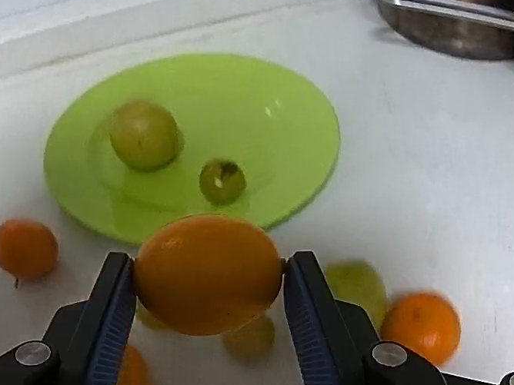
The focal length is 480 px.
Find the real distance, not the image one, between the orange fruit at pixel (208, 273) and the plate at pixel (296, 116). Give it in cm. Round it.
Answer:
27 centimeters
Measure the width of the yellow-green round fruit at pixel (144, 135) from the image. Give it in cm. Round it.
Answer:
5 centimeters
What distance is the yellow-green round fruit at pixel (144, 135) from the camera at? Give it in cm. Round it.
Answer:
32 centimeters
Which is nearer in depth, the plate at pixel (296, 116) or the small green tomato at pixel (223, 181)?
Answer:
the small green tomato
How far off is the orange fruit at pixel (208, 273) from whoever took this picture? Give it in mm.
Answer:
111 millimeters
